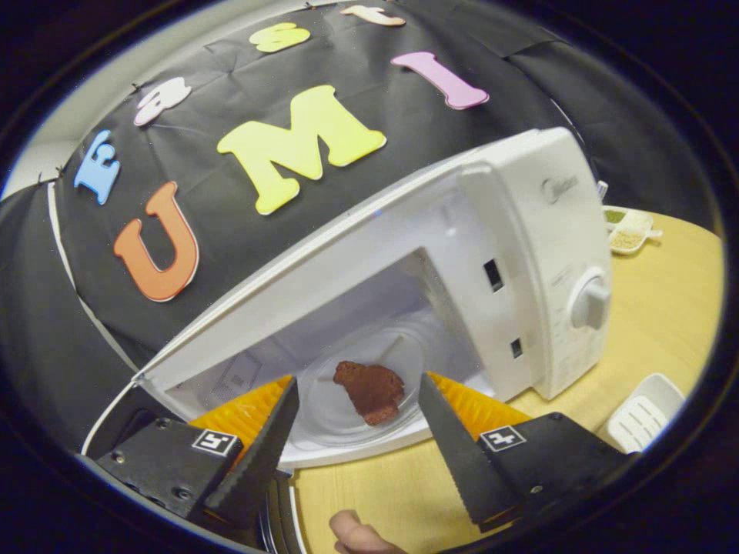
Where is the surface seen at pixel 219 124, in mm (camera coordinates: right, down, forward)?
(-406, -498, 474)

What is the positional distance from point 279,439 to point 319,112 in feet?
2.11

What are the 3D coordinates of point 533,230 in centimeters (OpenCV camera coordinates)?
(9.3, -3.0, 11.5)

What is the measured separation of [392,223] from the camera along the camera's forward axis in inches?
5.24

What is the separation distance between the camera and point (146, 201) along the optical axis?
43.7cm

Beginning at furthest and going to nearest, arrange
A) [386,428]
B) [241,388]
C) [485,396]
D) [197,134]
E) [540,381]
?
[197,134]
[241,388]
[386,428]
[540,381]
[485,396]

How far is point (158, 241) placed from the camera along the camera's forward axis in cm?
46.5

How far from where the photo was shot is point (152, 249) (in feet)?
1.51

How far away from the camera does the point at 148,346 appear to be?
462 millimetres

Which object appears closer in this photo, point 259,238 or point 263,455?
point 263,455

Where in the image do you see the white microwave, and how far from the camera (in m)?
[545, 231], 0.116 m

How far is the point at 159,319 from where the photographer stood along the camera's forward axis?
0.47 meters

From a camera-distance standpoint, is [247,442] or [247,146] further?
[247,146]

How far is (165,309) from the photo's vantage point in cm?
47.7

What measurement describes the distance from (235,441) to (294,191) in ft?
1.77

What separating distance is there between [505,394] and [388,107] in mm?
649

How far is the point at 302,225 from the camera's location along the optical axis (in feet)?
1.74

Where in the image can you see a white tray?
(644, 419)

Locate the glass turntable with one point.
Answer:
[329,408]
